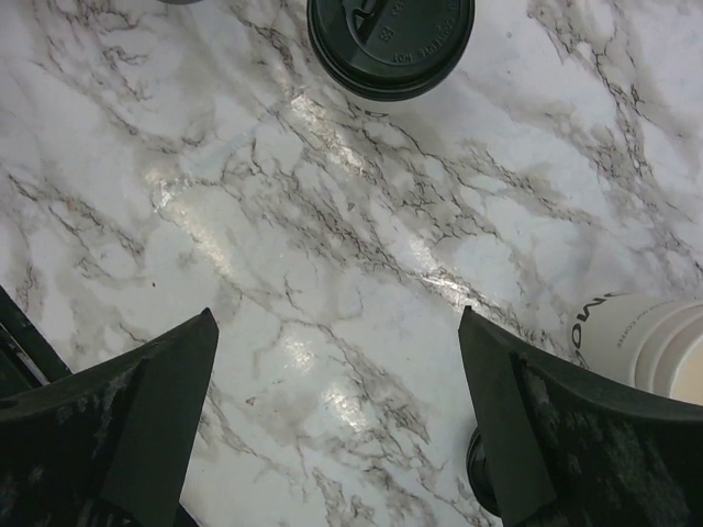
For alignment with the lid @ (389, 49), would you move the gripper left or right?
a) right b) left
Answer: a)
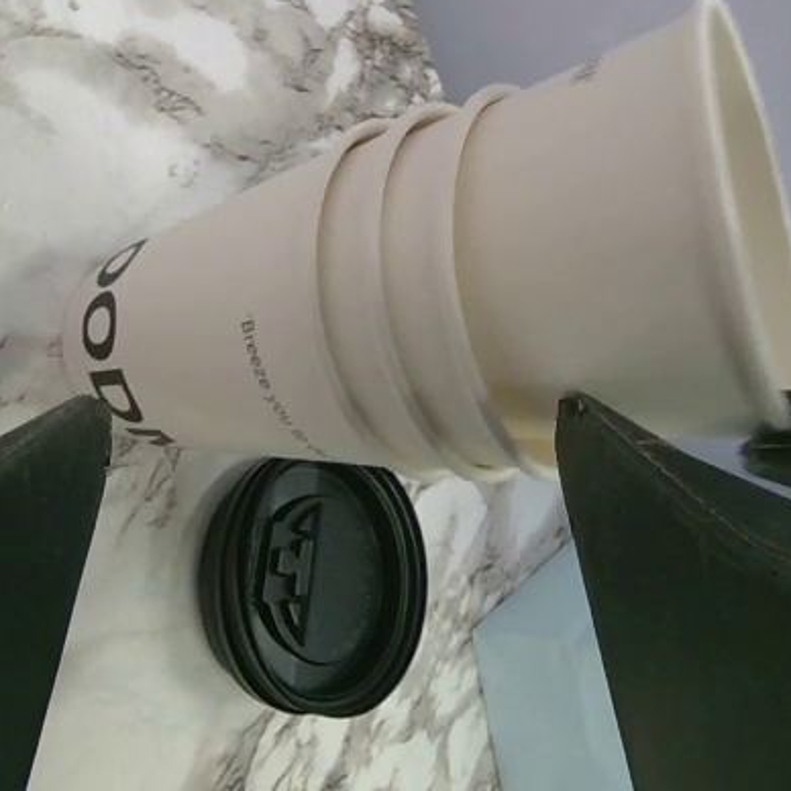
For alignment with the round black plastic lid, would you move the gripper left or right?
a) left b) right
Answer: a)
